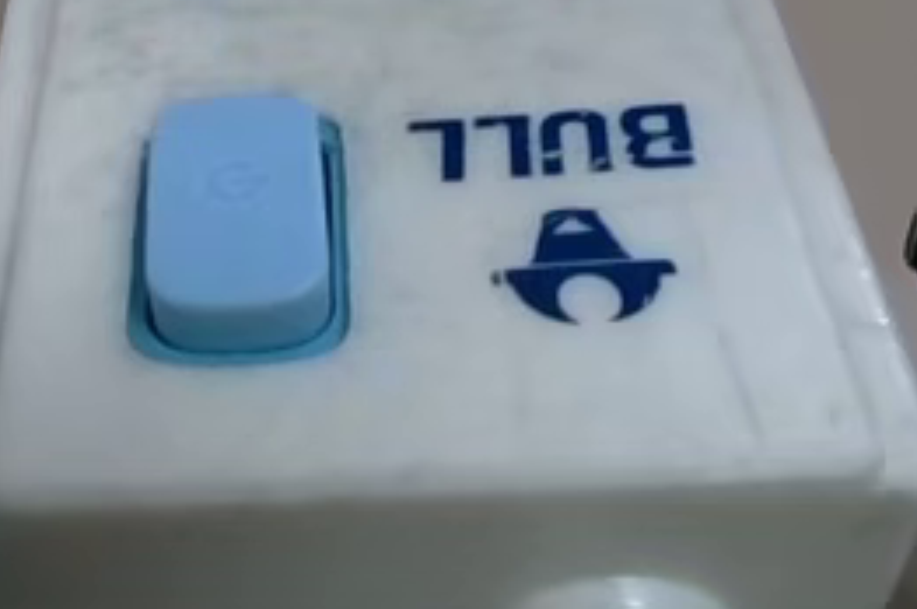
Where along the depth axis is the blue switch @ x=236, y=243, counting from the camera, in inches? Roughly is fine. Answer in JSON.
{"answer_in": 3}

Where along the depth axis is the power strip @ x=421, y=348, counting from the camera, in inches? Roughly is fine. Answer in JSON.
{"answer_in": 3}

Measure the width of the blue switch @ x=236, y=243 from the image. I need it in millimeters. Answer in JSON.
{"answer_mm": 10}

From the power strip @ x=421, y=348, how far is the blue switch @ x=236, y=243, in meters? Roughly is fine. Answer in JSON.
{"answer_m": 0.01}

